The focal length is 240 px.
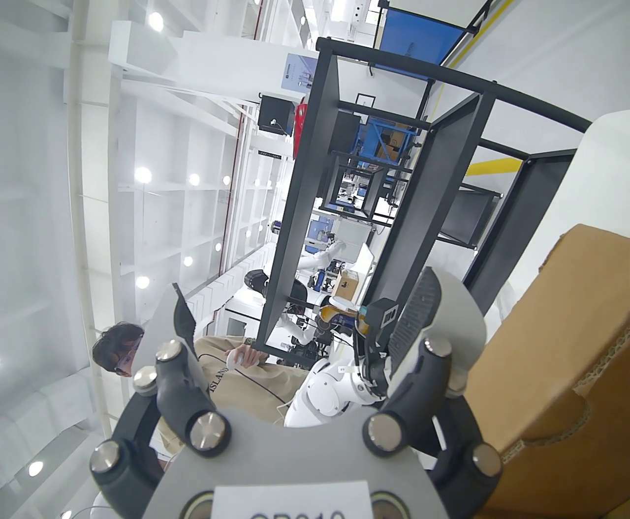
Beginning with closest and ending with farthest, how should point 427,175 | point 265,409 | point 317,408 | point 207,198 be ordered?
point 317,408
point 427,175
point 265,409
point 207,198

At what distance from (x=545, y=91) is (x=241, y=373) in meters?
2.050

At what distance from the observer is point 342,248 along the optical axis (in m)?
1.654

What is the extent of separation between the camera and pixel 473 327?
0.244 ft

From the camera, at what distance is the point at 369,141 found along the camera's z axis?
295.7 centimetres

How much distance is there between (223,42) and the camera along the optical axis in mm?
3194

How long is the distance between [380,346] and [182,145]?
16.742 ft

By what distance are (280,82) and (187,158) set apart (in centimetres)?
222.0

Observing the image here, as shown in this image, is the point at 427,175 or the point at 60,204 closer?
the point at 427,175

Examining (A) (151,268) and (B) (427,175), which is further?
(A) (151,268)

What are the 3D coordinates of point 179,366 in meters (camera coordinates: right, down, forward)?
(-0.039, 0.033, 0.073)

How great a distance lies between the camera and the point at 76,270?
11.498 ft

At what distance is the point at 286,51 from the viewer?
125.22 inches

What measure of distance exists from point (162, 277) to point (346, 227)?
146.93 inches

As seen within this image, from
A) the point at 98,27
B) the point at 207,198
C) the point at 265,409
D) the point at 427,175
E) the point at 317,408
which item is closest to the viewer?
the point at 317,408

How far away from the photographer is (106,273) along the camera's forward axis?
141.71 inches

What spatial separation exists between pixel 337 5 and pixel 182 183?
4.306m

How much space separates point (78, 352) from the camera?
3927mm

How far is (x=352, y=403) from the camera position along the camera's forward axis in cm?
39.8

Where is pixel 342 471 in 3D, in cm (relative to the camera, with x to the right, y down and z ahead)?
(0.8, 4.6, 5.0)

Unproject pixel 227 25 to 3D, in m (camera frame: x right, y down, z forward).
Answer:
(-1.320, -3.994, 3.725)

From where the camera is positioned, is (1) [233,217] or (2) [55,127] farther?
(1) [233,217]

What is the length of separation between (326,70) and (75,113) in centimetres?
441.2
